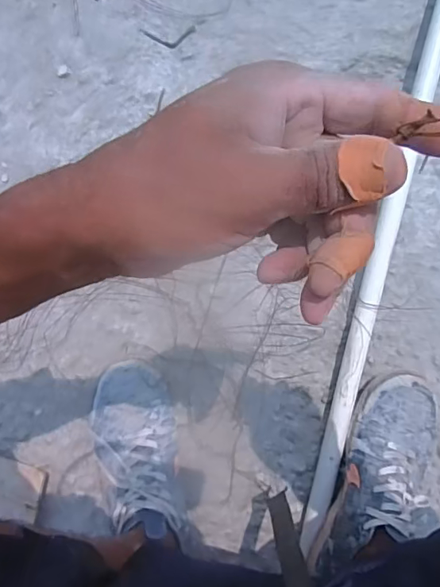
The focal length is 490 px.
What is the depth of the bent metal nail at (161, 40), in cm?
61.5
